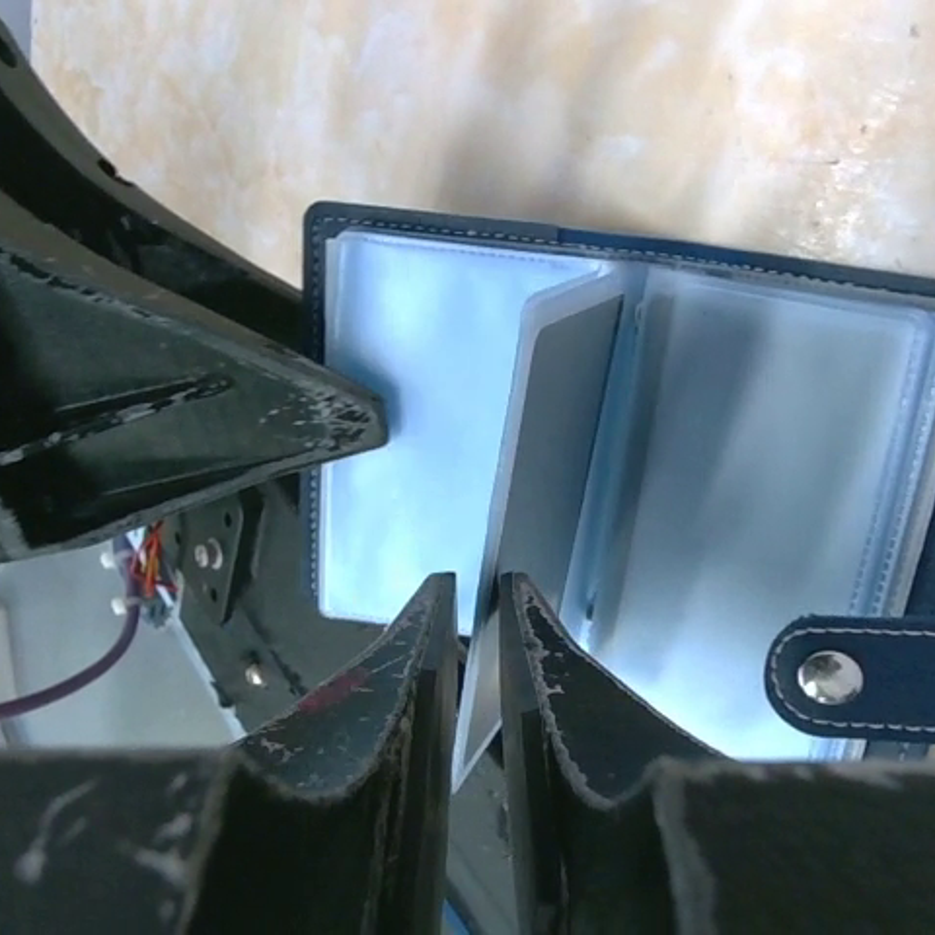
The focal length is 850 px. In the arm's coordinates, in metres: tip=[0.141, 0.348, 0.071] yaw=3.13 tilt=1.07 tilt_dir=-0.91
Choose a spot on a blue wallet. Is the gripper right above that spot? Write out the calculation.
Blue wallet: at (715, 429)
Where the gripper would land: (658, 551)
Gap right in the image ≈ 0.015 m
Gap up in the image ≈ 0.027 m
Image right, in the arm's axes = (cos(yaw), sin(yaw)) = (cos(3.13), sin(3.13)) = (-1.000, 0.012)
Image up, in the arm's axes = (-sin(yaw), cos(yaw)) = (-0.012, -1.000)
Move = gap right × image right + gap up × image up = 0.015 × (-1.000, 0.012) + 0.027 × (-0.012, -1.000) = (-0.015, -0.027) m
New position = tip + move = (0.141, 0.348) + (-0.015, -0.027) = (0.126, 0.321) m
Length of the move = √((-0.015)² + (-0.027)²) = 0.031 m
Lined up (within 0.02 m)? 0.031 ≥ 0.02, so no
